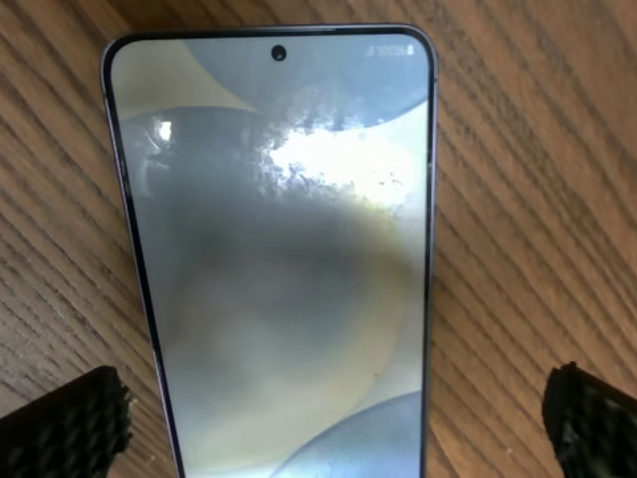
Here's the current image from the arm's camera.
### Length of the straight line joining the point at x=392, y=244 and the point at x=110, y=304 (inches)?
The distance is about 3.0 inches.

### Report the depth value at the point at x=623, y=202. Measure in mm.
Looks like 137 millimeters.

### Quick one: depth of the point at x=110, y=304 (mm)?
I'd estimate 111 millimeters.

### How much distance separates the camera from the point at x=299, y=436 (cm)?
Somewhere near 13.4 centimeters.

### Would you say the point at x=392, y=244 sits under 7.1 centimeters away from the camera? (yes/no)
no

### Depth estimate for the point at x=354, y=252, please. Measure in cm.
12.2 centimeters, roughly.

